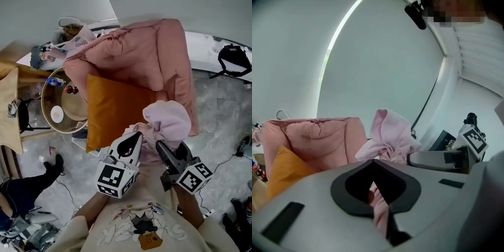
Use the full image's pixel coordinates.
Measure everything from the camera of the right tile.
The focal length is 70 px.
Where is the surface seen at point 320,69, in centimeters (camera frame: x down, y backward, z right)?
(-45.0, -39.3, -43.7)

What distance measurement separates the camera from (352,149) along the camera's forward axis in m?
0.51

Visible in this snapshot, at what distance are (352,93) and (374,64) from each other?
34.5 centimetres

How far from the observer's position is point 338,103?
587mm

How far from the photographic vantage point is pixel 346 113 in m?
0.68

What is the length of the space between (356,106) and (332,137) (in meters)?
0.41

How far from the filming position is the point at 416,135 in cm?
165.1

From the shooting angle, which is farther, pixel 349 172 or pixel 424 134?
pixel 424 134

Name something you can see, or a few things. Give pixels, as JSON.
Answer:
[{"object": "cloth", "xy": [379, 204]}]

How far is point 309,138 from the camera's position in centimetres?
30.3

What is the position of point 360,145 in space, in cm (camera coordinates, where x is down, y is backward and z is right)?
(14.6, -51.8, -12.5)

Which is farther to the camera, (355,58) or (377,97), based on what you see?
(377,97)

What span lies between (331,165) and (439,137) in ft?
6.77

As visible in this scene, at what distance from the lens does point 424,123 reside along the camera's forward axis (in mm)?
1521

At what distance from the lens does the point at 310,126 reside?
308mm

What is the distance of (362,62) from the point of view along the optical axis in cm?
51.0

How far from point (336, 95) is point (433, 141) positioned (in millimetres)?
2485

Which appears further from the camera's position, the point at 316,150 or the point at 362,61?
the point at 362,61
